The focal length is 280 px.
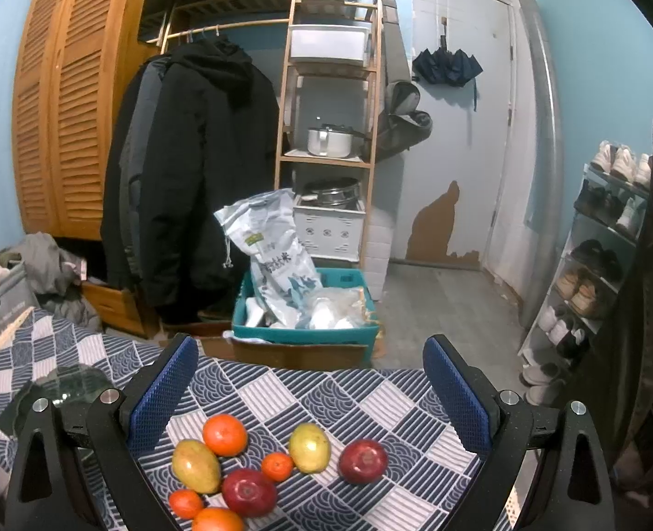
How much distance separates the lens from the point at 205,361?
0.473 m

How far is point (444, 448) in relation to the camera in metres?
0.360

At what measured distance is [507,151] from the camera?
143.7cm

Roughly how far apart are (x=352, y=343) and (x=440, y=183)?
1.293 metres

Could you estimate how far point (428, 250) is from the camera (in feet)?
5.822

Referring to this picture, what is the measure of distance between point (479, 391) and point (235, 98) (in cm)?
91.1

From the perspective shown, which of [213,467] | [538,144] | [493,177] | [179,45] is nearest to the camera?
[213,467]

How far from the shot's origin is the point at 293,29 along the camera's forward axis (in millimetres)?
600

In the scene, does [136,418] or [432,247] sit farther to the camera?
[432,247]

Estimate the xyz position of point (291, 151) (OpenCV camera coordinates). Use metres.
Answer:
(-0.114, -0.377, 0.881)

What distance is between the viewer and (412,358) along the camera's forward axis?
1074 mm

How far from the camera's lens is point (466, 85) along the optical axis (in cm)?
127.8

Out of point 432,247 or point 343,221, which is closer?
point 343,221

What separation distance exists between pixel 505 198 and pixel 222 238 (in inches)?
66.66

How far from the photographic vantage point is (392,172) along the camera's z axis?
110.7 cm

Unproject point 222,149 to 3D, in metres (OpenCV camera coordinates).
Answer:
(-0.269, -0.301, 0.660)

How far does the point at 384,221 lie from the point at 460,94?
0.980 meters

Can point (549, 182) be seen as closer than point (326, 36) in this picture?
No

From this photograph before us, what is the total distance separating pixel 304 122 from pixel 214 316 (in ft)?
2.667

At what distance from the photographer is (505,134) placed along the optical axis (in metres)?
1.393

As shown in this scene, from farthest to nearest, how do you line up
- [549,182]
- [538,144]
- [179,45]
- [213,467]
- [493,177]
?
[493,177], [538,144], [549,182], [179,45], [213,467]

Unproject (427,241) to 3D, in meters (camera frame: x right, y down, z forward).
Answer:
(0.652, -0.149, 1.746)

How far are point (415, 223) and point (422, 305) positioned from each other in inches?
21.59
